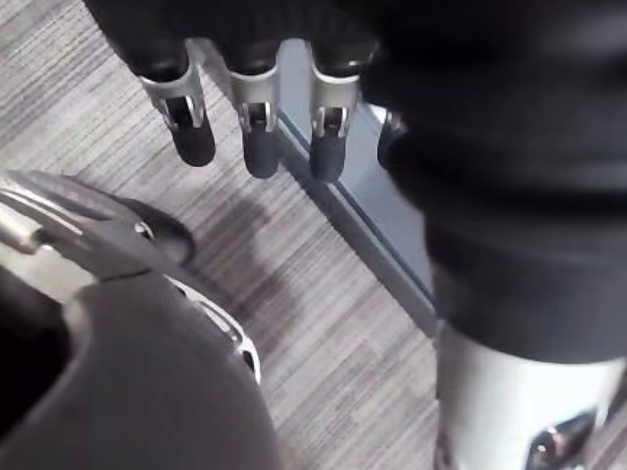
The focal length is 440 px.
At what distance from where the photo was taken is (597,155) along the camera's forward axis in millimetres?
57

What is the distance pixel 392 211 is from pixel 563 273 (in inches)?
17.97

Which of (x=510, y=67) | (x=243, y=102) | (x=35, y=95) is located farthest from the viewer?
(x=35, y=95)

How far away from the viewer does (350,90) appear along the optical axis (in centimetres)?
14.6

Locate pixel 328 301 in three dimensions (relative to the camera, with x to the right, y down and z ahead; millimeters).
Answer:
(23, 96, 633)

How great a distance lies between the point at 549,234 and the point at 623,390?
2.955ft

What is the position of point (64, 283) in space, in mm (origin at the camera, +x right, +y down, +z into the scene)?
(-87, 17, 153)

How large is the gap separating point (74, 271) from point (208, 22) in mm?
113

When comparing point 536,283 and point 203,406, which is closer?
point 536,283

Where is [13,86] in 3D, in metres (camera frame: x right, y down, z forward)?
(-0.353, -0.174, 0.538)

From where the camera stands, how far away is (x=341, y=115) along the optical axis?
0.516 ft

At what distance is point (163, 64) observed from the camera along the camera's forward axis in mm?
122

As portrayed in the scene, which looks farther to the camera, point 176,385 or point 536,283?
point 176,385

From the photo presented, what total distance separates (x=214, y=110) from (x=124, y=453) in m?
0.55

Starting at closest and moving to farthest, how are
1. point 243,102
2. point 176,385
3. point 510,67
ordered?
point 510,67 → point 176,385 → point 243,102

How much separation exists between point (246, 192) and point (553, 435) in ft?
1.79

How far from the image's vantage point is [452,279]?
0.08m

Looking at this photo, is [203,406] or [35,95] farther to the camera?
[35,95]

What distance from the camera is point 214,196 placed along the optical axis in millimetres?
596

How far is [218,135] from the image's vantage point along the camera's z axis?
598mm

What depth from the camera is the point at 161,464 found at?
4.29 inches

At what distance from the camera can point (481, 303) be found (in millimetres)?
78

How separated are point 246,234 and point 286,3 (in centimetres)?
53.6
